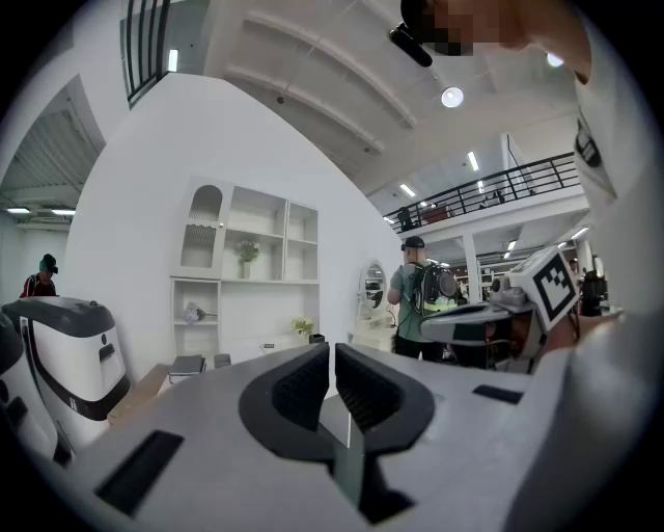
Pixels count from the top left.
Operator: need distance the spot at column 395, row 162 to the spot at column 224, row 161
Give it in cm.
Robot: approx 578.0 centimetres
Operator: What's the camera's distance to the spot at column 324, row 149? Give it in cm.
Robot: 479.9 centimetres, roughly.
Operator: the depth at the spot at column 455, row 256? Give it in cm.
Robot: Depth: 470.8 centimetres.
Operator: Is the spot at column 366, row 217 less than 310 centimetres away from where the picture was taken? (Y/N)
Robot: Y
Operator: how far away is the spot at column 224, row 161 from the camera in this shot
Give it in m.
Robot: The spot at column 224, row 161 sits about 1.062 metres away.
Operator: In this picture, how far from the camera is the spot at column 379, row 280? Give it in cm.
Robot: About 210.0 centimetres.
